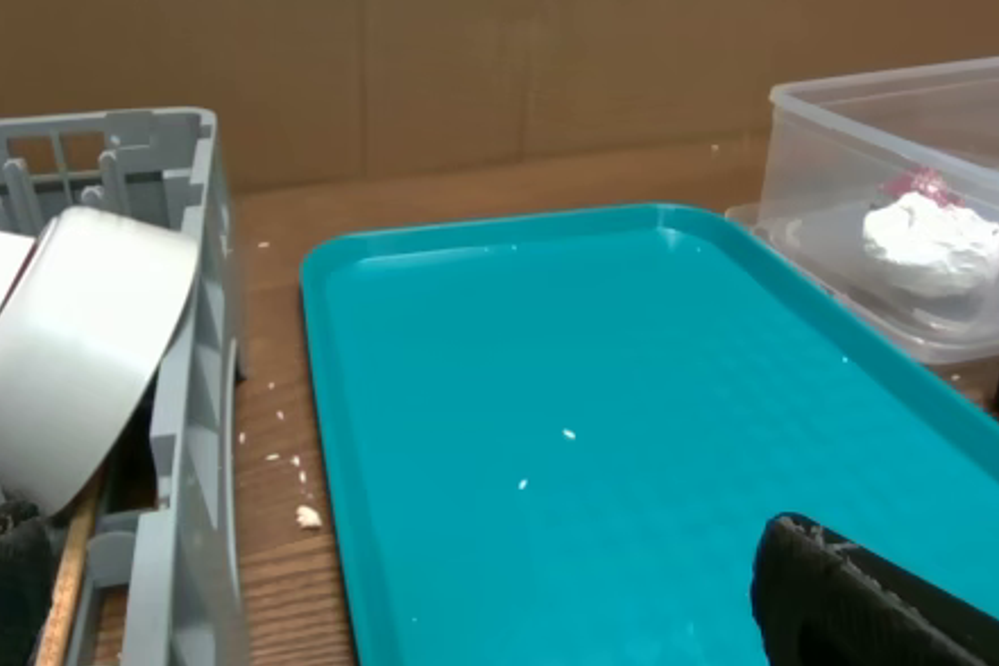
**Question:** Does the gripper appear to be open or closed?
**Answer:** It appears to be open.

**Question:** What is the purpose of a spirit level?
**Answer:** A spirit level is used to check whether a surface is perfectly horizontal or vertical.

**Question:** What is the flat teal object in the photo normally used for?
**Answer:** It is normally used for carrying or serving food and other items.

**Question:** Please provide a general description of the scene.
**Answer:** A teal tray lies on a brown wooden surface, with a grey plastic crate holding a white object to its left and a clear plastic container holding something white and pinkish-red to its right. Small white bits are scattered over the tray and the surface. Dark gripper parts are visible at the lower edges of the photo, and a plain brown panel stands in the background.

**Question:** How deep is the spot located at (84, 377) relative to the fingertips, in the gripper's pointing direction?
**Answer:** 5.0 in

